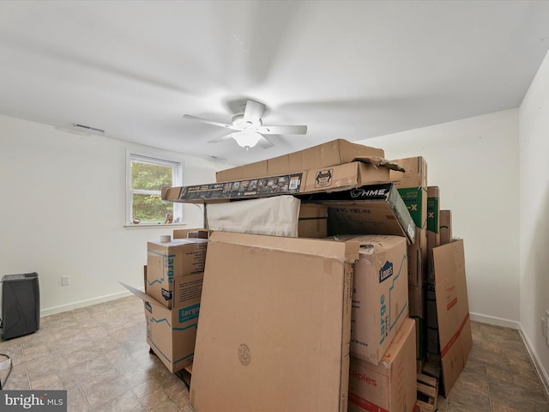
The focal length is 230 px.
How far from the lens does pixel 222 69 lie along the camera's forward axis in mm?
1833

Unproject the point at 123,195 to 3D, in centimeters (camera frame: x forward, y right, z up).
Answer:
(357, -232, 16)

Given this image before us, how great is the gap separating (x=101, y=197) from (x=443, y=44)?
13.7 ft

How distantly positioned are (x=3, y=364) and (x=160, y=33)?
267 cm

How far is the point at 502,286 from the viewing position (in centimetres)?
257

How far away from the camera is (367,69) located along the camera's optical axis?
1.85 meters

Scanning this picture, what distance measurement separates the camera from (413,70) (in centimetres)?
187

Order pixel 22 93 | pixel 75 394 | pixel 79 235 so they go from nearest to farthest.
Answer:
pixel 75 394, pixel 22 93, pixel 79 235

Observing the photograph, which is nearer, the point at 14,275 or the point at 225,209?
the point at 225,209

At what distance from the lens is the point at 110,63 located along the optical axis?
5.80ft

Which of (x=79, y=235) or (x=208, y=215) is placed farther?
(x=79, y=235)

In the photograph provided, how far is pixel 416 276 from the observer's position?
1586 millimetres

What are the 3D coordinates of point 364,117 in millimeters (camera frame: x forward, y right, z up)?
(2752, 1070, 1050)

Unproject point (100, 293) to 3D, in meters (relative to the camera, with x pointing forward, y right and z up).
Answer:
(3.29, -2.45, -1.23)

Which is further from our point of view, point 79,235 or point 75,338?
point 79,235

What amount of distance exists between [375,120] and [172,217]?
364 centimetres

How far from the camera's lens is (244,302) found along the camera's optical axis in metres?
1.21

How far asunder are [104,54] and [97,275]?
2900 millimetres

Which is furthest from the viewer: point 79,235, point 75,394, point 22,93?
point 79,235

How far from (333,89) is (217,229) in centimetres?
163

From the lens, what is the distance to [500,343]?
2.18 metres

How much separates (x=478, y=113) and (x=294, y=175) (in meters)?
2.85

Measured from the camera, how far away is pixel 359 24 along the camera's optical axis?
4.65 feet
